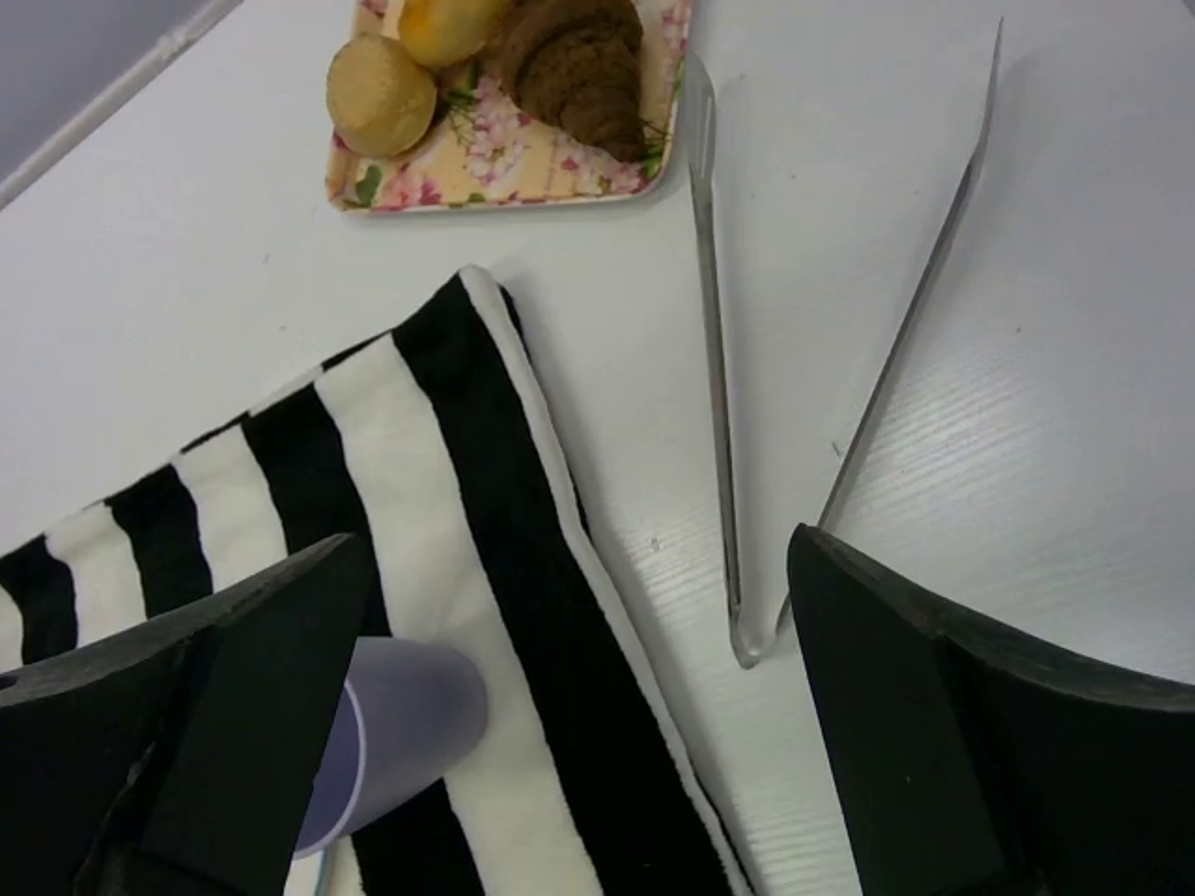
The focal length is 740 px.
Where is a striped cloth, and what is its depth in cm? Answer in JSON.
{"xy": [417, 447], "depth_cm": 38.1}
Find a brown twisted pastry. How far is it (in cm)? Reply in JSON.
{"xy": [566, 51], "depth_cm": 33.6}
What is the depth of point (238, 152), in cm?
48.0
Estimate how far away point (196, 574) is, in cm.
43.3
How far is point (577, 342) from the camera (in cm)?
36.3
